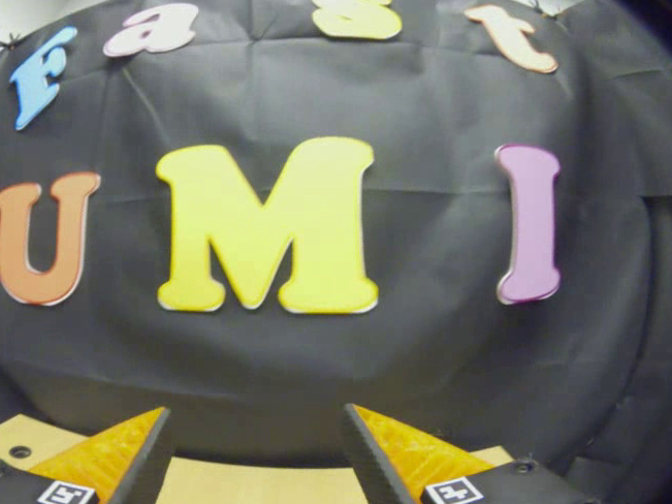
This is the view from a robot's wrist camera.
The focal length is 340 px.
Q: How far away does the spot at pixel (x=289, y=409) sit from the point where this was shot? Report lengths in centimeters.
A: 54.5 cm
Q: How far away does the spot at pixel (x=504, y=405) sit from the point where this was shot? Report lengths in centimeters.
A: 57.2 cm
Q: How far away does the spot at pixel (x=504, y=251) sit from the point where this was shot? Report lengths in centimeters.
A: 56.7 cm
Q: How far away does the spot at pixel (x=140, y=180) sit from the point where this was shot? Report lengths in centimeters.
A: 56.1 cm
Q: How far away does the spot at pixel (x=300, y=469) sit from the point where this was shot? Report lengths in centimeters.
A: 61.3 cm
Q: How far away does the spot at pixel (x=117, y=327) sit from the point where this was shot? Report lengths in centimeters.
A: 52.9 cm
